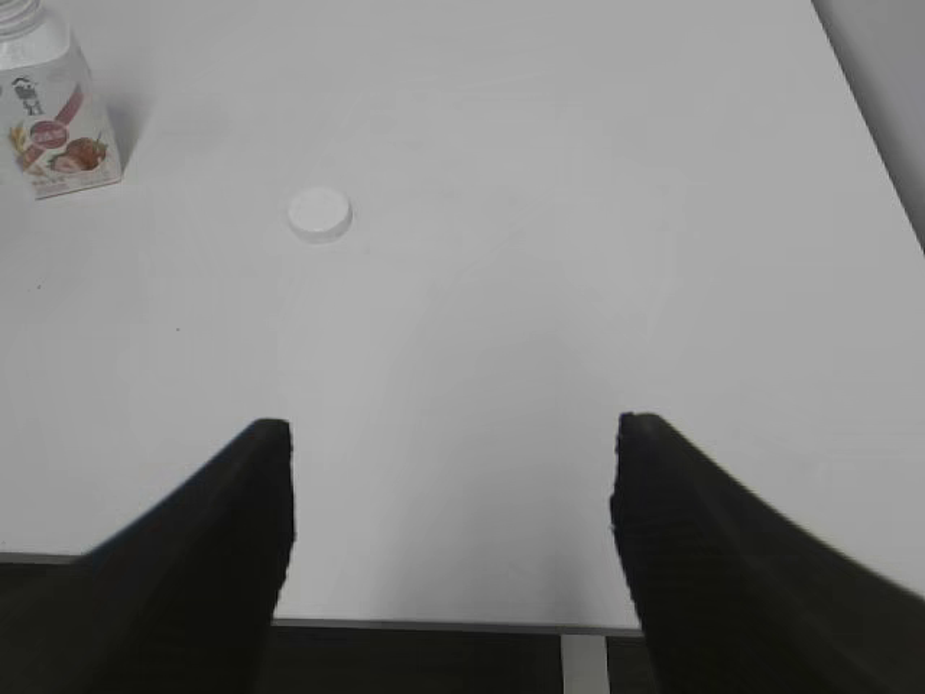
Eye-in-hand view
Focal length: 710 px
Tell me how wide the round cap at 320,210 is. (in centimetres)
4.0 centimetres
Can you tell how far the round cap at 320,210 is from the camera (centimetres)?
45.2 centimetres
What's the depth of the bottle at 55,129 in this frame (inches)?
16.1 inches
